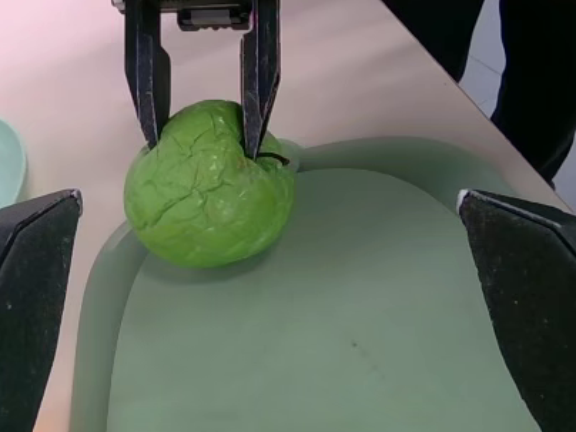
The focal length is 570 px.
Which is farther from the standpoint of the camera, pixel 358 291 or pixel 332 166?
pixel 332 166

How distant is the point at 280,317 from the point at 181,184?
2.80 inches

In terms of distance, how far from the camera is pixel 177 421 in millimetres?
224

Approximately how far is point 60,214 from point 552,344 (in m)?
0.08

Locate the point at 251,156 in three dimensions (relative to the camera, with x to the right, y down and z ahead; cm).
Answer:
(-1.5, -2.5, 23.5)

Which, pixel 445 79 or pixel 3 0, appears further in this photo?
pixel 3 0

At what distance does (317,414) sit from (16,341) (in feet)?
0.54

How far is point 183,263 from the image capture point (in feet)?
0.81

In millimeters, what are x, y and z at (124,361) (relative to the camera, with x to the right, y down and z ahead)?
(-71, 63, 244)

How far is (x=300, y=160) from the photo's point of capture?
31.0cm

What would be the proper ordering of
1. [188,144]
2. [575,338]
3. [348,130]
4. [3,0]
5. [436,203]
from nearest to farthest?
[575,338] < [188,144] < [436,203] < [348,130] < [3,0]

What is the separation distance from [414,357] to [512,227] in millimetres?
146

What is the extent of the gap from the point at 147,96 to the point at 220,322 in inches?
4.09

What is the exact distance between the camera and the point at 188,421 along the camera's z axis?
22.3 centimetres

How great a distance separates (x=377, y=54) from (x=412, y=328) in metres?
0.20

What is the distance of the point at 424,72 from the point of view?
35.1 centimetres

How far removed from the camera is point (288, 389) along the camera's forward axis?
22.6 cm

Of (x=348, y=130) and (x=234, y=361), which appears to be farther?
(x=348, y=130)

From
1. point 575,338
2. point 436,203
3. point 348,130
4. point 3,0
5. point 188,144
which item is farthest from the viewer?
point 3,0

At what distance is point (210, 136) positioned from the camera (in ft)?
0.76

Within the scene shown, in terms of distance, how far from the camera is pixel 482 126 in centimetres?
30.8

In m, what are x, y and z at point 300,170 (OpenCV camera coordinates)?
(0.006, -0.024, 0.304)

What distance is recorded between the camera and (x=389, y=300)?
24.4cm
